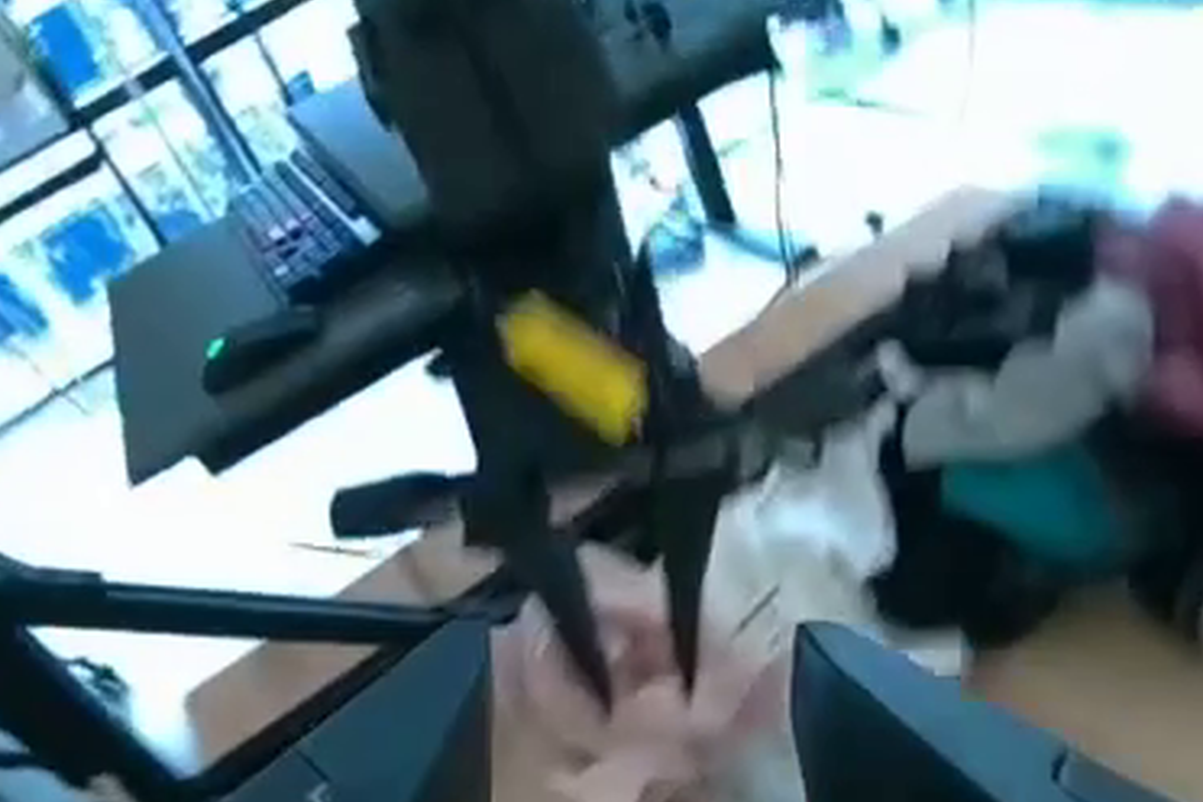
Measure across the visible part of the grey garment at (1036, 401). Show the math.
Actual span ≈ 5.1 cm
Edges: (1011, 354), (1059, 442)
Span in pixels = √((1059 − 1011)² + (442 − 354)²) = 100 px
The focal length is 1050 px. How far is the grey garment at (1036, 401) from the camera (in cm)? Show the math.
Depth = focal length × actual span / span in pixels = 1050 × 5.1 / 100 = 53.5 cm
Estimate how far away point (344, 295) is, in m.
1.03
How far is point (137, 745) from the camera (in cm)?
56.0
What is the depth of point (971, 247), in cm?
62.1
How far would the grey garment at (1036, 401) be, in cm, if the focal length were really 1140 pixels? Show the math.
Depth = focal length × actual span / span in pixels = 1140 × 5.1 / 100 = 58.1 cm
